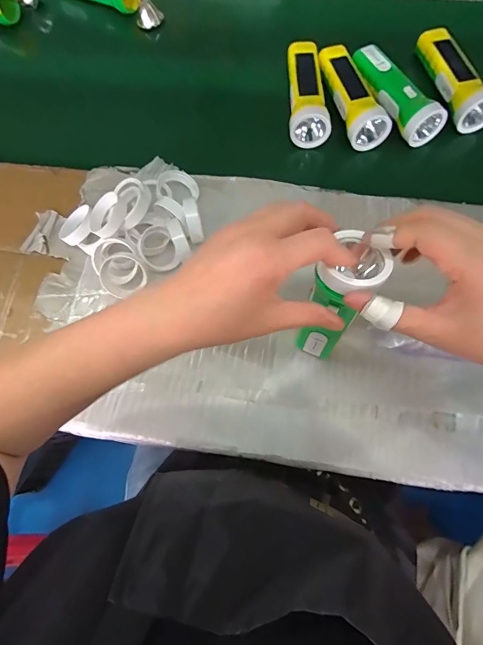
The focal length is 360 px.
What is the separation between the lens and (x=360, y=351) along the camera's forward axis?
1.347ft

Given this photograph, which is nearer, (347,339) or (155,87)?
(347,339)

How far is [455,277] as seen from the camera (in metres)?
0.221

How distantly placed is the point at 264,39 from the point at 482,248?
2.994ft

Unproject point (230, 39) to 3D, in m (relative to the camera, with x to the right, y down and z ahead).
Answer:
(-0.026, -0.663, 0.849)

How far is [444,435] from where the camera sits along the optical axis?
0.375 m

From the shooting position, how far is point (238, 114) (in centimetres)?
97.1

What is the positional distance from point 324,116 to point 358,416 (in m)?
0.385

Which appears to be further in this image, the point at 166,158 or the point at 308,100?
the point at 166,158

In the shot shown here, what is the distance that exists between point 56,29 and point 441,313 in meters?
0.842

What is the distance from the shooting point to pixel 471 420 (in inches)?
14.78

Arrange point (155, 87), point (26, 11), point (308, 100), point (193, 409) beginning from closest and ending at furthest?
point (193, 409)
point (308, 100)
point (26, 11)
point (155, 87)

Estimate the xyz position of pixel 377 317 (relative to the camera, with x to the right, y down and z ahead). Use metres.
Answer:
(0.092, -0.003, 0.246)

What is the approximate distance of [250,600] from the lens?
0.632 feet

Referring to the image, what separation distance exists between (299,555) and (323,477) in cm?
23.2

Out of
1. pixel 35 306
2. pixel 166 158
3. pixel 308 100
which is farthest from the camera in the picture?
pixel 166 158

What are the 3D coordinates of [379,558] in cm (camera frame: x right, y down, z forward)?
(9.0, 15.4, 23.6)

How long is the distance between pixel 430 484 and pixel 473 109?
479 millimetres

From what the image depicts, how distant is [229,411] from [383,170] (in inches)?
16.26

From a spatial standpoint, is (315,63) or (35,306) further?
(315,63)

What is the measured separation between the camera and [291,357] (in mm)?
412

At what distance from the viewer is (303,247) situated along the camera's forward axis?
0.226 metres

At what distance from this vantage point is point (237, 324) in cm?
23.8
